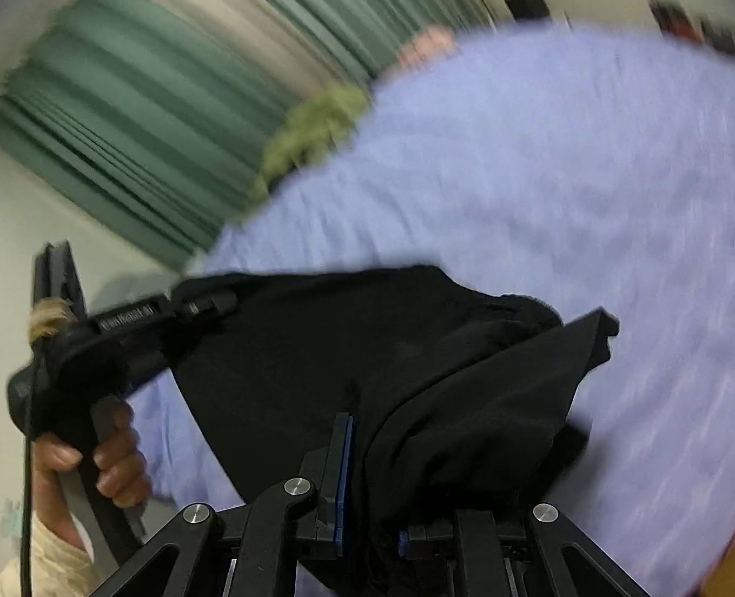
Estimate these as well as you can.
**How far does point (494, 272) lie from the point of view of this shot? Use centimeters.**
46.3 cm.

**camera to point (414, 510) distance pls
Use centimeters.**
6.5 cm.

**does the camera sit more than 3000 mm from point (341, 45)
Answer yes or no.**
No.

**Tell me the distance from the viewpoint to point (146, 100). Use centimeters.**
145.4 cm.

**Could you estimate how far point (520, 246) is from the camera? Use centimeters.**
45.4 cm.

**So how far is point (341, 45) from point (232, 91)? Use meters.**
0.770 m.

